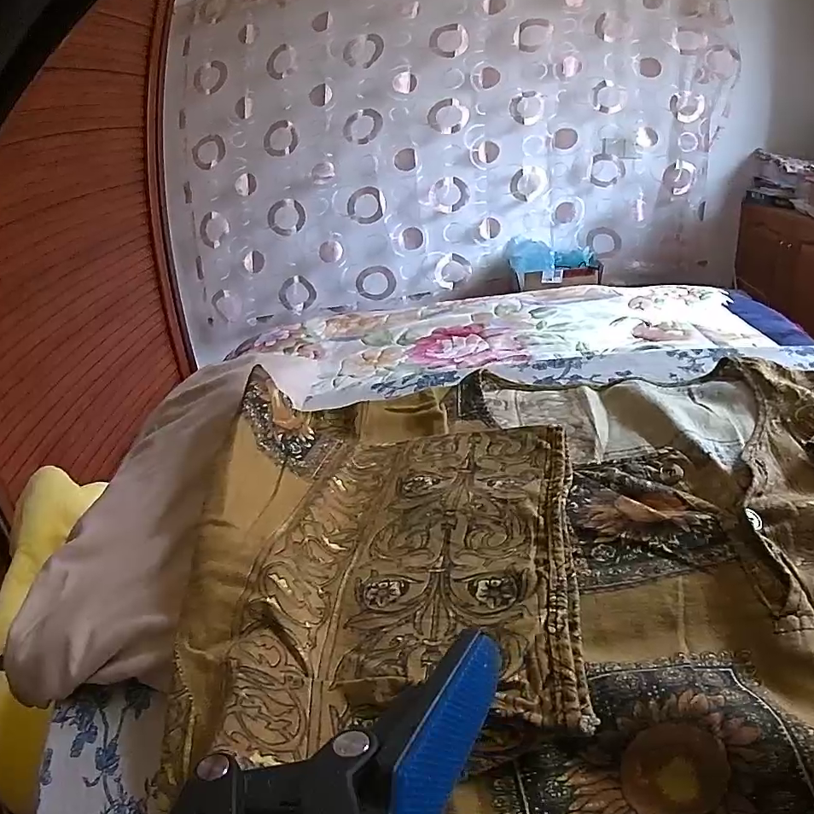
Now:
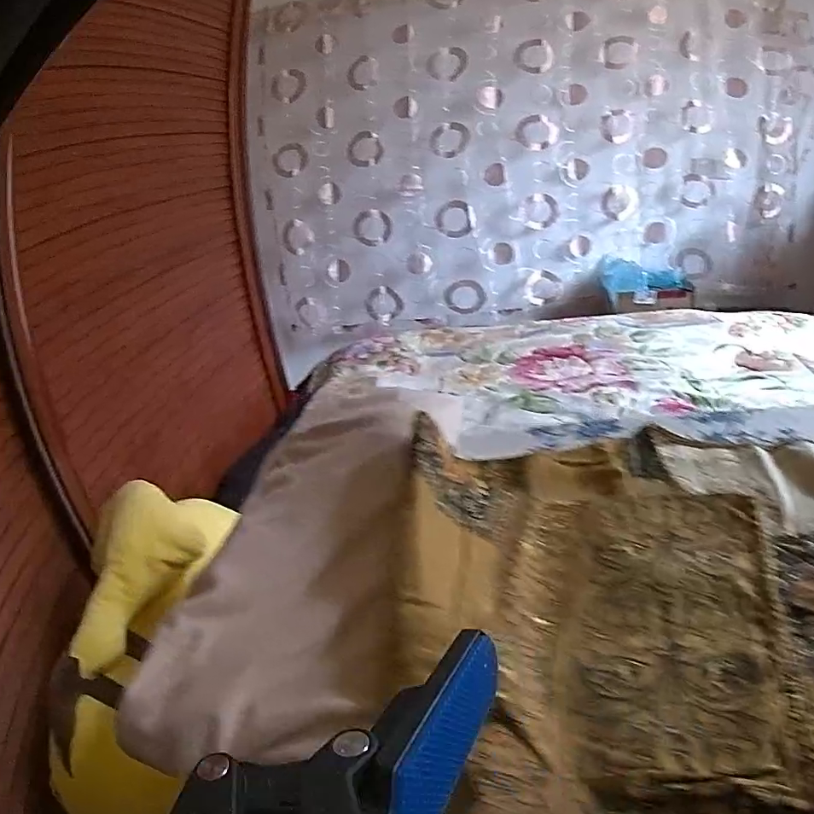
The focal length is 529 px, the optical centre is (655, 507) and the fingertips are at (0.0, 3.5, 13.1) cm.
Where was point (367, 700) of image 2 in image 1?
[175, 614]
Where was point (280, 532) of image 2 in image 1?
[138, 487]
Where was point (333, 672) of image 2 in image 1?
[156, 595]
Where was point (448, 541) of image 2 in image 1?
[263, 477]
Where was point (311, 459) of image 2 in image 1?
[173, 422]
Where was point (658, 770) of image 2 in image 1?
[404, 678]
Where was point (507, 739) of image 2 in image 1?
[271, 642]
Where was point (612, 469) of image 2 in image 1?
[434, 412]
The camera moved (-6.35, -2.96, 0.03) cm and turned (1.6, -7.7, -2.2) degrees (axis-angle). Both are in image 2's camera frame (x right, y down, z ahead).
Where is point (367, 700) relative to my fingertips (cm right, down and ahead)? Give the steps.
Same point in image 1: (175, 614)
Lens distortion: large, but it has little effect on this depth
Corrected for the turn = (175, 614) rotated by (-1.6, 7.7, 2.2) degrees = (286, 602)
Disparity in y = 602 − 700 = -98 px
Pixels from centre = 602 − 507 = 95 px
Depth = (focal length × move down − pixels from centre × move ahead) / disparity = (529 × (-2.96) − 95 × 0.03) / (-98) = (-1565.84 − 2.85) / (-98) = -1568.69 / (-98) = 16.0 cm
Right of the camera ≈ -10.3 cm
Down from the camera ≈ 6.9 cm
From the fingertips = (right, down, depth) − fingertips = (-10.3, 6.9, 16.0) − (0.0, 3.5, 13.1) = (-10.3, 3.4, 2.9) cm
Would the fingertips close on that exact spot? no
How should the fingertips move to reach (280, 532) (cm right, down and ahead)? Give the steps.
Same point in image 1: (138, 487)
Lens distortion: too large to triangulate
Estimated depth ≈ 21.7 cm
Right of the camera ≈ -18.9 cm
Down from the camera ≈ 1.3 cm
From the fingertips = (right, down, depth) − fingertips = (-18.9, 1.3, 21.7) − (0.0, 3.5, 13.1) = (-18.9, -2.2, 8.6) cm
Would the fingertips close on that exact spot? no
